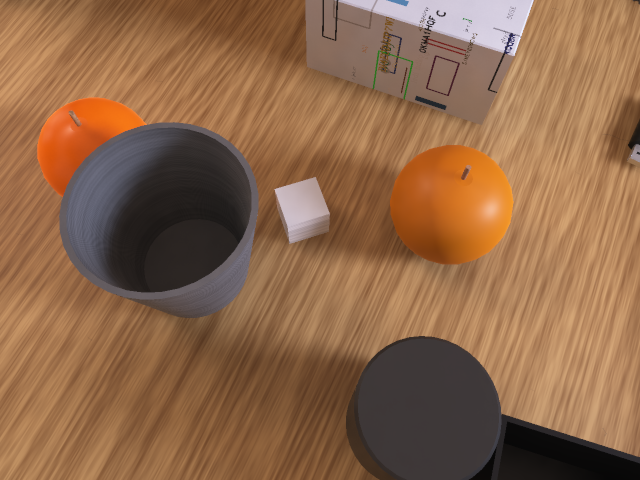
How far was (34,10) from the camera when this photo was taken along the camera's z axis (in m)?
0.390

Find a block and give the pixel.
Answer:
[302, 210]

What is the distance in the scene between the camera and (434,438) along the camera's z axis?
8.40 inches

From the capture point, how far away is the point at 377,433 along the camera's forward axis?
0.214 m

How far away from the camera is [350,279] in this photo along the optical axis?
0.312 metres

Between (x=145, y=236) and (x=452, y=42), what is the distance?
20.0 cm

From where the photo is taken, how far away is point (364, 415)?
0.217m

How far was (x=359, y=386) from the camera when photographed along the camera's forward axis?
8.72 inches

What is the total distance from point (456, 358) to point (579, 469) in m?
0.106

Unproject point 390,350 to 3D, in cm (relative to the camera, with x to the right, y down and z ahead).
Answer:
(2.9, 4.5, 22.7)

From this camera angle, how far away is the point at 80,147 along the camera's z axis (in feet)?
0.922

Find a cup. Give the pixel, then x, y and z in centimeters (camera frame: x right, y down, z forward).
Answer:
(163, 218), at (-8.8, -1.2, 31.2)

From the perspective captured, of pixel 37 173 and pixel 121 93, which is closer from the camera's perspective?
pixel 37 173

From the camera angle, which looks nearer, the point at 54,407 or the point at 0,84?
the point at 54,407

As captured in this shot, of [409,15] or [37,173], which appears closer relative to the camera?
[409,15]

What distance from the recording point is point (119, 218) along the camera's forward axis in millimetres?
283

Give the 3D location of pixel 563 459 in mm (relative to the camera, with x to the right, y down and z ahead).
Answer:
(116, 105, 265)

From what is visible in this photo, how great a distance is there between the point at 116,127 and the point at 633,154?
0.987 ft
